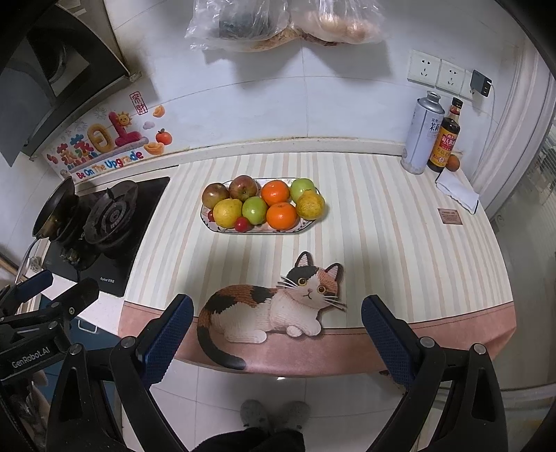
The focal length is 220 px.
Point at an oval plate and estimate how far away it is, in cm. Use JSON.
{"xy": [263, 228], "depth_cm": 46.3}
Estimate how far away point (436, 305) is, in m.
0.328
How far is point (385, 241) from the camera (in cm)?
42.1
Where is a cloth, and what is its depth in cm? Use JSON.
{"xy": [448, 184], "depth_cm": 45.9}
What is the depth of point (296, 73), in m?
0.402
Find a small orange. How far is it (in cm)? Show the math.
Location: (280, 215)
Endpoints: (267, 221), (296, 211)
Size in the image = √((296 - 267)² + (221 - 211)²) = 31 px
Actual size ≈ 6.0 cm
Depth = focal length · actual size / size in the image = 220 · 6.0 / 31 = 42.6 cm
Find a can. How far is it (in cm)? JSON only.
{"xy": [429, 112], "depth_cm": 34.8}
